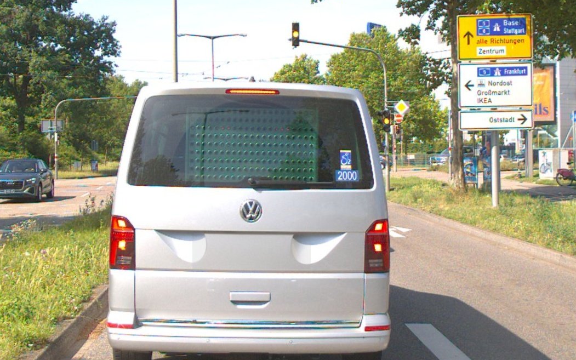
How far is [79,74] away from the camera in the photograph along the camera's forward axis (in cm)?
7659

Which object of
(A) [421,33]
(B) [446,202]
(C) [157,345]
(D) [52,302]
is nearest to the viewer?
(C) [157,345]

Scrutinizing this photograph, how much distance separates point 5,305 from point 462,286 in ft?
18.2

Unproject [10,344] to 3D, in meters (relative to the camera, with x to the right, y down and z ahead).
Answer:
(-1.90, 1.08, 6.06)

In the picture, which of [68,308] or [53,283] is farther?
[53,283]

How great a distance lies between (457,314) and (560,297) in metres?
1.77

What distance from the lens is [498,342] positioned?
7491mm

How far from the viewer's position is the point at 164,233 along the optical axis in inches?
210

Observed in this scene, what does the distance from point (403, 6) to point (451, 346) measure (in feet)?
71.3

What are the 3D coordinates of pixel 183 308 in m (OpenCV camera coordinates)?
(-0.63, 0.74, 5.36)

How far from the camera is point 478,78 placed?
926 inches

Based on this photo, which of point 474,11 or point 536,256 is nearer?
point 536,256

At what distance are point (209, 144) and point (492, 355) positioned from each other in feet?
9.82

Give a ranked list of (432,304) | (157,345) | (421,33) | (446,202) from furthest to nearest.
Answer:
(421,33)
(446,202)
(432,304)
(157,345)

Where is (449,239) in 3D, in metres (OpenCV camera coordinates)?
(3.07, 1.07, 16.98)

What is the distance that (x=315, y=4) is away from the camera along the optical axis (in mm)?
25591

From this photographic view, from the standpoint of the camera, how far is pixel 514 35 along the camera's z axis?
23.4m

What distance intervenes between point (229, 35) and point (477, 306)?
59.6 m

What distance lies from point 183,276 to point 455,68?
894 inches

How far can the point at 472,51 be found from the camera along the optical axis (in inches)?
925

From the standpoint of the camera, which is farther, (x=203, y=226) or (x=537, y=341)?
(x=537, y=341)

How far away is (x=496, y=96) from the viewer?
77.2ft

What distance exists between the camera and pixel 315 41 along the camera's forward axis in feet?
106
